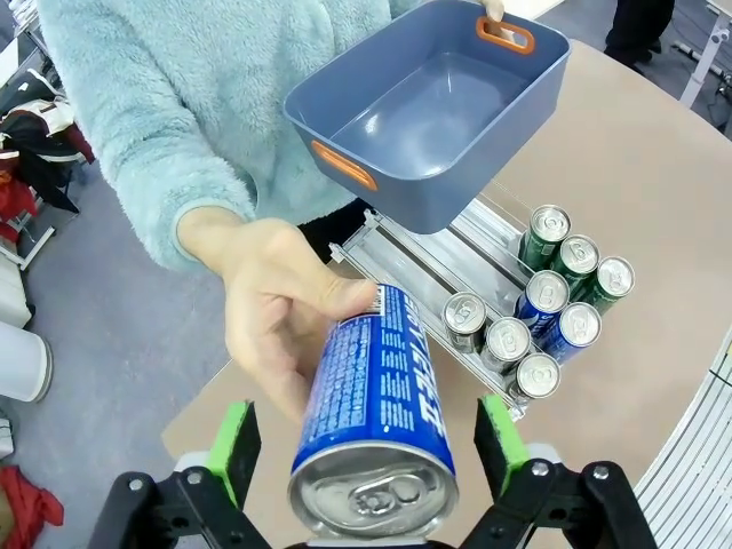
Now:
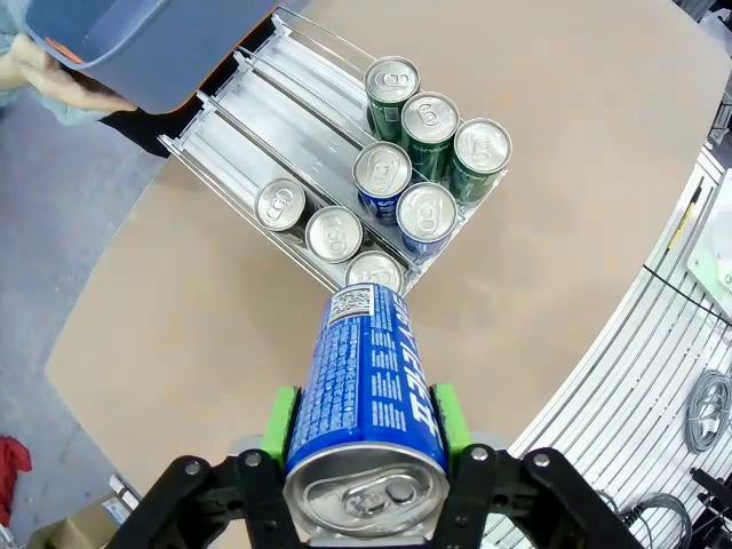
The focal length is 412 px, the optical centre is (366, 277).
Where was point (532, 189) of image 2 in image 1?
[632, 308]
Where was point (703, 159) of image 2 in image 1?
out of view
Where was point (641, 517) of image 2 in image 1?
out of view
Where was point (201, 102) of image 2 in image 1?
[365, 219]
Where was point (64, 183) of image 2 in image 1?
[149, 263]
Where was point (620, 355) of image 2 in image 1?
[689, 445]
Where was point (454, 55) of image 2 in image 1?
[572, 198]
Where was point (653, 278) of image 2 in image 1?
[715, 379]
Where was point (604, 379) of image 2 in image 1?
[676, 466]
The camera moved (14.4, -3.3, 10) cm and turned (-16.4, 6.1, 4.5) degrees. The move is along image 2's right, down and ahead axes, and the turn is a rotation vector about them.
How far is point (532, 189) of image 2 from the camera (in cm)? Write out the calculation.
In image 1: (632, 308)
Lens distortion: too large to triangulate
Estimated depth ≈ 46.8 cm
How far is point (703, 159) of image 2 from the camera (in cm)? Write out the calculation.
In image 1: out of view, so can't triangulate
Estimated depth ≈ 56.6 cm
